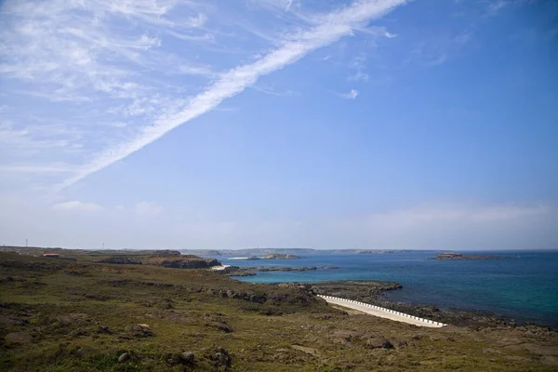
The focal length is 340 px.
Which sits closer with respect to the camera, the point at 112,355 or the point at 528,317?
the point at 112,355

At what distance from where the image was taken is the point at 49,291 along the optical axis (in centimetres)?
3819

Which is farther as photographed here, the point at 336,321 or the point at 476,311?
the point at 476,311

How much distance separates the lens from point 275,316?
39.1 meters

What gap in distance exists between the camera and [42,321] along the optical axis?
76.9 feet

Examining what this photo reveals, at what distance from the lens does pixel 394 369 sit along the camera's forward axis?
19156mm

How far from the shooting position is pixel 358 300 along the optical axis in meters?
61.4

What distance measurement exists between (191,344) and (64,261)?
59731mm

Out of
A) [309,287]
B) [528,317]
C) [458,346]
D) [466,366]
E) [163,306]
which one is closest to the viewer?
[466,366]

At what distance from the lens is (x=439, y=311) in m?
49.1

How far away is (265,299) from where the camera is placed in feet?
155

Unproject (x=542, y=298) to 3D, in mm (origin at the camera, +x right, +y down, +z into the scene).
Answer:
(45625, 19553, 59031)

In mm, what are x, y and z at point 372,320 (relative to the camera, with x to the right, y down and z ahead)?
(9983, 14354, 36438)

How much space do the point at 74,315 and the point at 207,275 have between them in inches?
1840

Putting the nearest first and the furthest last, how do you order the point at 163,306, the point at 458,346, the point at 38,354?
the point at 38,354 → the point at 458,346 → the point at 163,306

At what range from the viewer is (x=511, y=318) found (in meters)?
45.4

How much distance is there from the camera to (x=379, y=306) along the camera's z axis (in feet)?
176

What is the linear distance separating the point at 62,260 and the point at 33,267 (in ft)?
62.4

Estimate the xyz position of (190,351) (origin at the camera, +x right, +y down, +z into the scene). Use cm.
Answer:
(-510, 947, 1958)

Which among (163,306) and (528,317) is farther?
(528,317)

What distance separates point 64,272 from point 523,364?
5911 cm

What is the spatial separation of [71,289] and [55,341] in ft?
80.4

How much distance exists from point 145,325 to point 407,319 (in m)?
30.1
